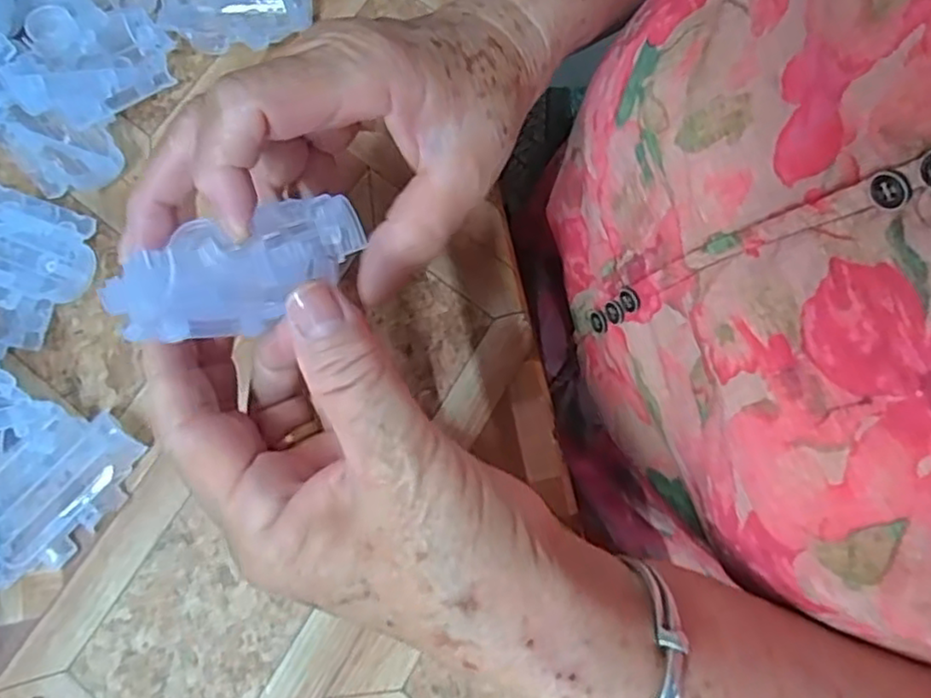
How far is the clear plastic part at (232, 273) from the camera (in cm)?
20.7
